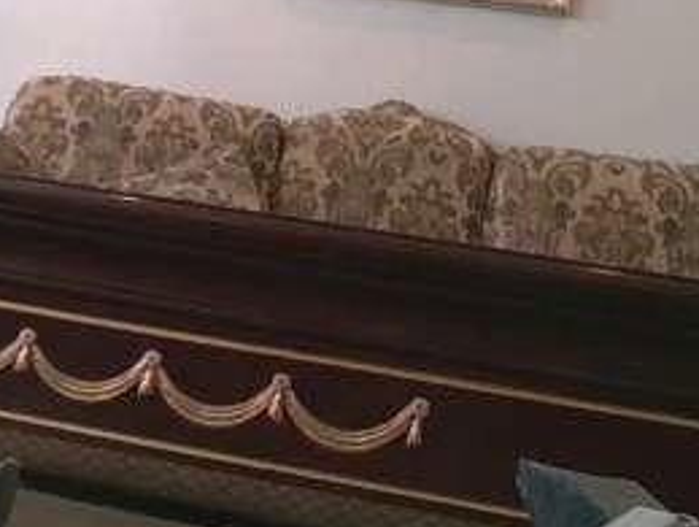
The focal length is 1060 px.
Q: Would you say point (x=314, y=112) or point (x=241, y=425) is farther from the camera?
A: Point (x=314, y=112)
Q: Do you think point (x=149, y=293) or point (x=325, y=139) is closer to the camera?
A: Point (x=149, y=293)
Q: Is point (x=457, y=85) more in the foreground than point (x=311, y=258)? Yes or no?
A: No
Q: Estimate depth: point (x=584, y=141). Measure in cm.
A: Approx. 294 centimeters
Q: If you measured straight from point (x=457, y=85) to point (x=311, y=258) with a ruler, what would you get? Measure in cm.
A: Approx. 222 centimeters
